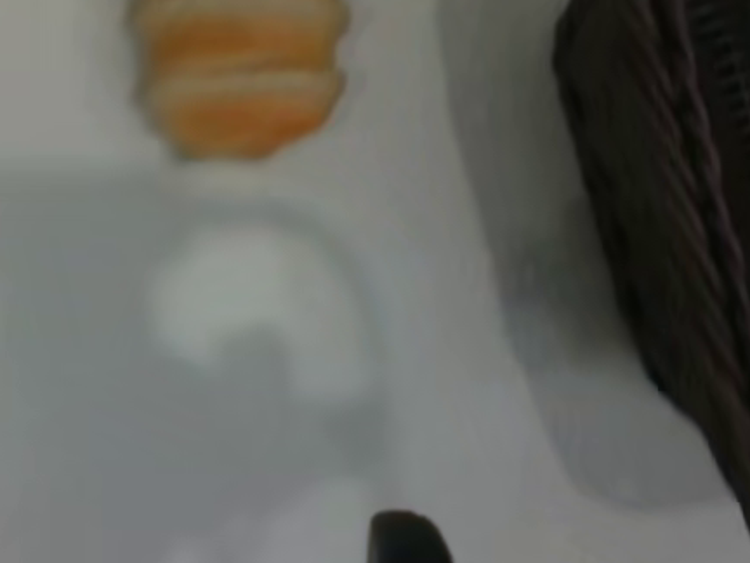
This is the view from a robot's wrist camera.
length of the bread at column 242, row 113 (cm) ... 5
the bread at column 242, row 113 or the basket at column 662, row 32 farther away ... bread
